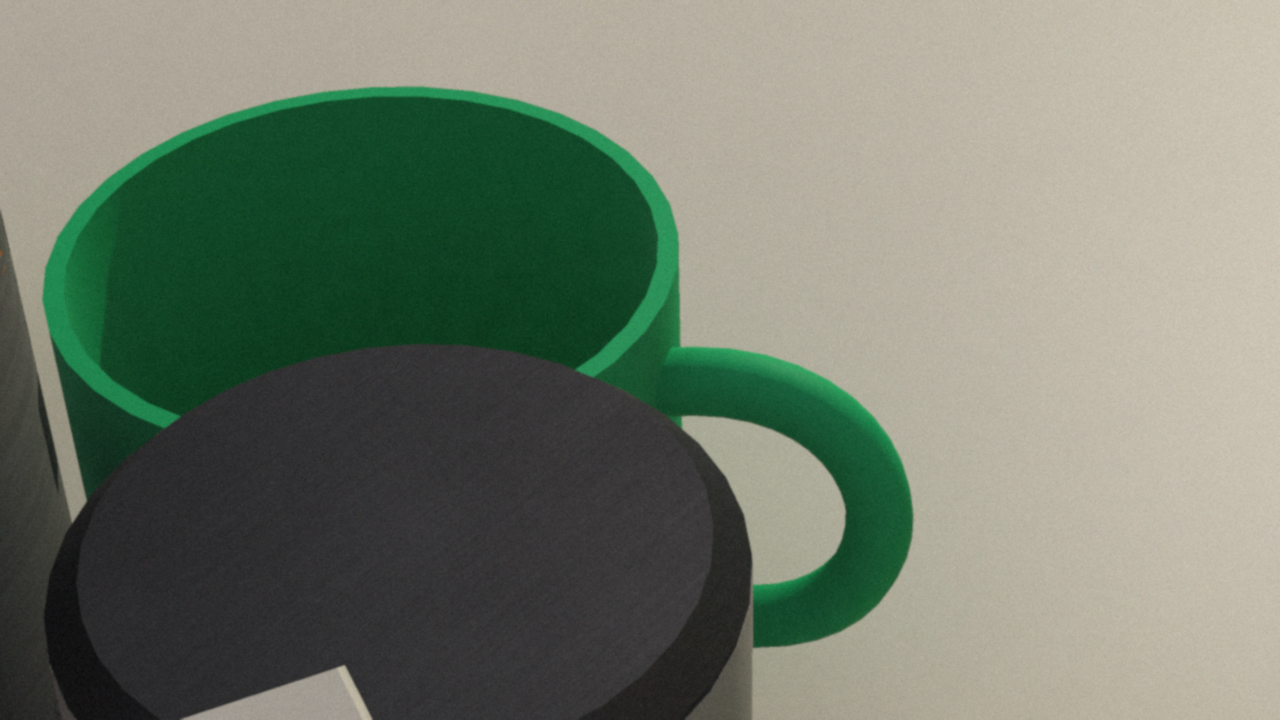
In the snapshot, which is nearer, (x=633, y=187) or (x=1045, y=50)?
(x=633, y=187)

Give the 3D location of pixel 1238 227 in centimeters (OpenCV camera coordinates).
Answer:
(12.0, -2.7, 48.2)

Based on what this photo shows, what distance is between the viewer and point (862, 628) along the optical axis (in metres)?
0.394

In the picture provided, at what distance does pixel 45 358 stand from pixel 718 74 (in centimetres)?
16.4

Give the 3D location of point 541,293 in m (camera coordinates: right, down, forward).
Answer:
(-0.016, -0.011, 0.397)

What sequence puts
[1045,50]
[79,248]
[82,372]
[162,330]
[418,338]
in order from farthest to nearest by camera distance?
[1045,50] → [418,338] → [162,330] → [79,248] → [82,372]

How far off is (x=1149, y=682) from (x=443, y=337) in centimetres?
13.1

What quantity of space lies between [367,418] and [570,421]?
0.074 feet

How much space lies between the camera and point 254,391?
0.270 m

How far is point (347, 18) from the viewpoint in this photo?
0.558 metres

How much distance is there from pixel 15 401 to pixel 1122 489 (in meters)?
0.213

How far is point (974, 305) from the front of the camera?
46.3 cm

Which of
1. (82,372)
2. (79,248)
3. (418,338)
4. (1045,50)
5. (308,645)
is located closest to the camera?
(308,645)

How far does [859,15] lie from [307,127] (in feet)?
0.667

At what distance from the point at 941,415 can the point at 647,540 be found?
19.7cm

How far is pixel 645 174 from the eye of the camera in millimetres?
362

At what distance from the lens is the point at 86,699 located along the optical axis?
236mm

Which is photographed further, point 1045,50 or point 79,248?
point 1045,50

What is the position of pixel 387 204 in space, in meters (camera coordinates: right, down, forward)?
(-0.042, -0.026, 0.395)

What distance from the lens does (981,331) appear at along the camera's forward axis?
45.7 cm

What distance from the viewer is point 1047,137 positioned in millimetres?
510

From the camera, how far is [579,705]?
9.05 inches
